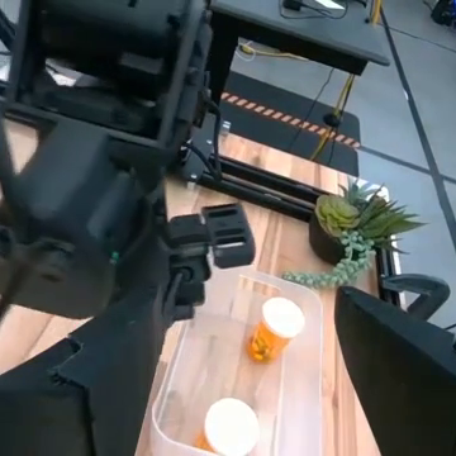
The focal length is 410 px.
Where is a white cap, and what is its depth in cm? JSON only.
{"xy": [231, 422], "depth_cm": 33.8}
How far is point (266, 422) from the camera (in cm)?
41.5
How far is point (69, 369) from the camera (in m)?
0.06
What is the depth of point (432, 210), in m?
2.36
